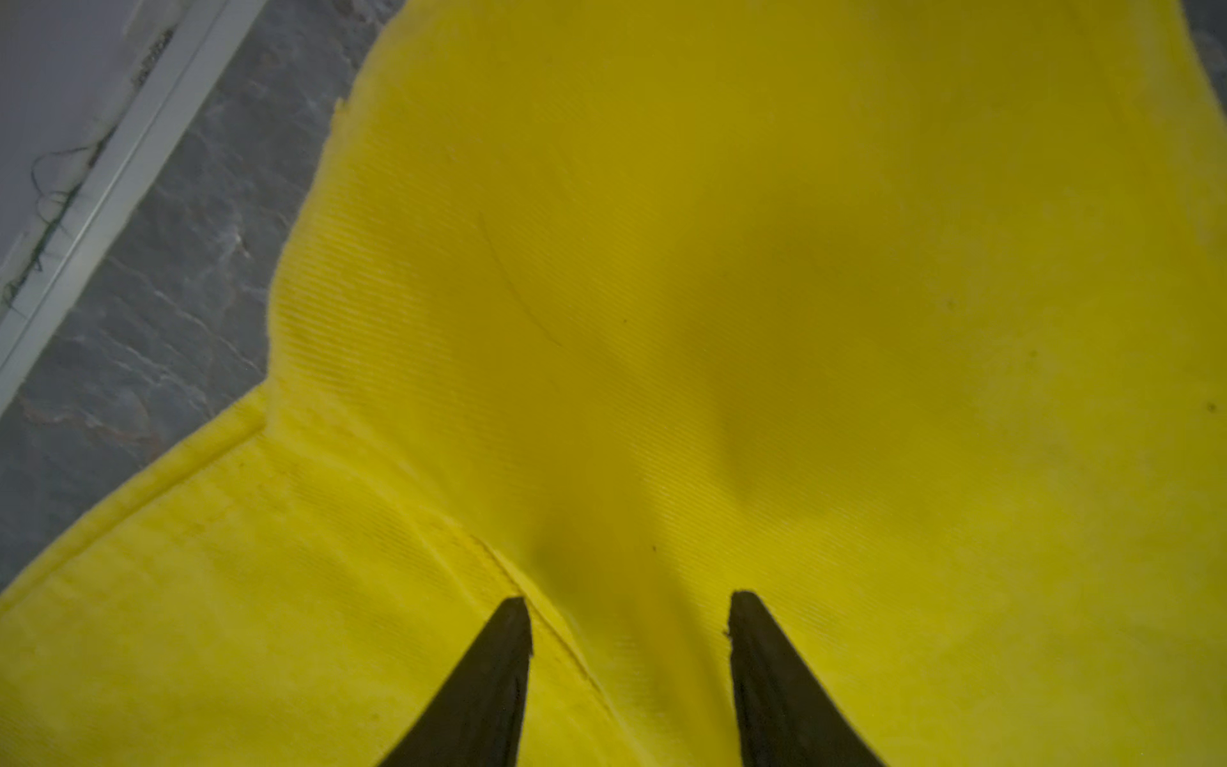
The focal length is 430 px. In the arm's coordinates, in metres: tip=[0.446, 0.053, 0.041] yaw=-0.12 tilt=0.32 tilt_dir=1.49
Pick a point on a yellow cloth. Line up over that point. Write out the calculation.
Yellow cloth: at (748, 294)
Where the gripper would land: (620, 558)
Gap right in the image ≈ 0.032 m
Gap up in the image ≈ 0.067 m
Image right, in the arm's axes = (cos(yaw), sin(yaw)) = (cos(-0.12), sin(-0.12)) = (0.993, -0.120)
Image up, in the arm's axes = (-sin(yaw), cos(yaw)) = (0.120, 0.993)
Move = gap right × image right + gap up × image up = 0.032 × (0.993, -0.120) + 0.067 × (0.120, 0.993) = (0.040, 0.063) m
Goal = tip + move = (0.446, 0.053) + (0.040, 0.063) = (0.486, 0.116) m
Length of the move = √(0.040² + 0.063²) = 0.075 m
Lined up before moving (within 0.02 m)? 0.075 ≥ 0.02, so no
